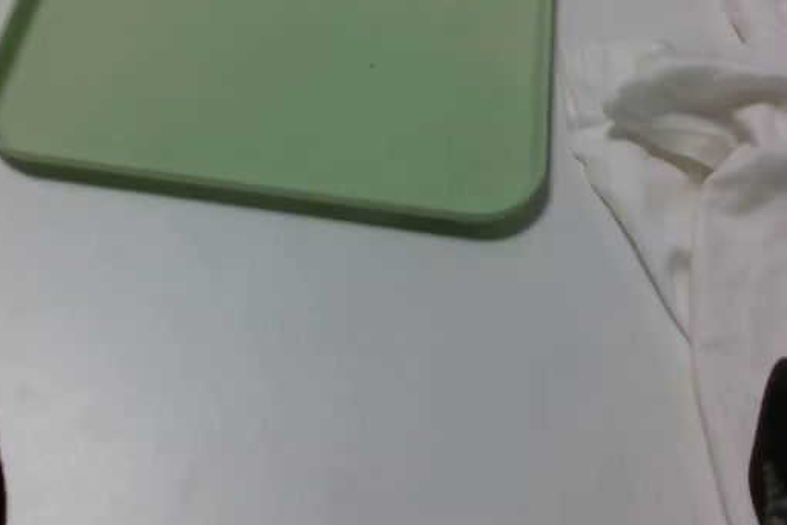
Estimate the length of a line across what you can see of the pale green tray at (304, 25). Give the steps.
True span ≈ 26.4 cm
Edges: (10, 17), (551, 38)
Apparent span = sqrt((551 - 10)^2 + (38 - 17)^2) = 541 px
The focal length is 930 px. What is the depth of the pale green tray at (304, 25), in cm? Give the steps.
Depth = focal length * true span / apparent span = 930 * 26.4 / 541 = 45.4 cm
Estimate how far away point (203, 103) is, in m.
0.427
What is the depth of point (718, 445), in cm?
34.9
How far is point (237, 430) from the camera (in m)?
0.350
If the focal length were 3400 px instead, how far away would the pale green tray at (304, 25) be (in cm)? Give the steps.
Depth = focal length * true span / apparent span = 3400 * 26.4 / 541 = 165.9 cm
